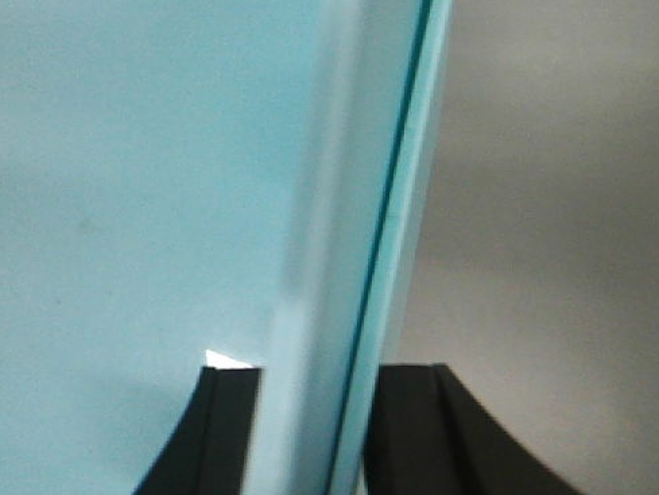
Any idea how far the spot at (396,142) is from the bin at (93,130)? 11.1 cm
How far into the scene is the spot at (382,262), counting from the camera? 11.4 cm
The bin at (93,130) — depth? 19.3 cm
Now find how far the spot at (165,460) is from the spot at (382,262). 4.8 cm
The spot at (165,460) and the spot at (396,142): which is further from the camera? the spot at (396,142)
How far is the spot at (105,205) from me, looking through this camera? 19.2 cm
